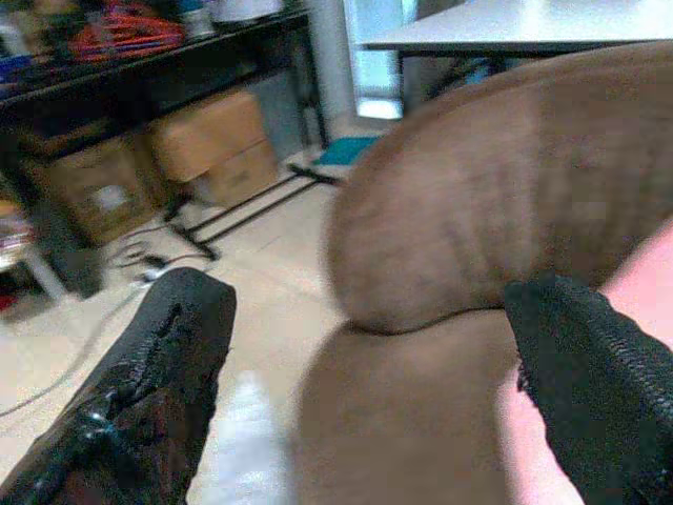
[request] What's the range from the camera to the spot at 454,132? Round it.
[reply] 0.58m
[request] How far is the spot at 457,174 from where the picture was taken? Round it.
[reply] 0.57m
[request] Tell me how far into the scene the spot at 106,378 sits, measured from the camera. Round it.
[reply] 0.06m
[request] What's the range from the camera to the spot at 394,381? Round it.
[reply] 0.58m
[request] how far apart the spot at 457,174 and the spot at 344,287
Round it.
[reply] 0.22m
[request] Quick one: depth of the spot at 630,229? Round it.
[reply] 0.51m
